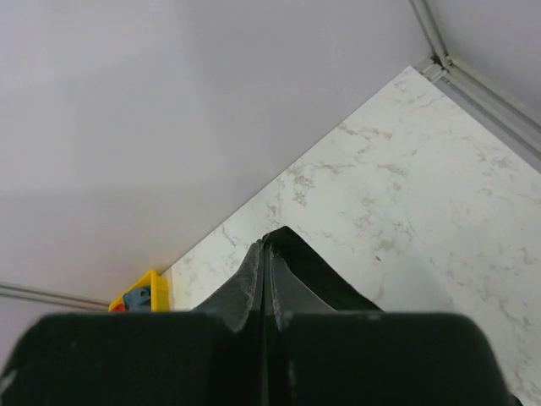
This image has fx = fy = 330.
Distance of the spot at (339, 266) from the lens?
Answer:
65.3 cm.
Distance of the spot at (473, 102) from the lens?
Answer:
61.4 cm.
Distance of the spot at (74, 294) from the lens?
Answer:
102.5 cm.
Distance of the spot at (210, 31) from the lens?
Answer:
57.5 cm.
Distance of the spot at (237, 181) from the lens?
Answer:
85.2 cm.
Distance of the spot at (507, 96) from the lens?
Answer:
57.8 cm.
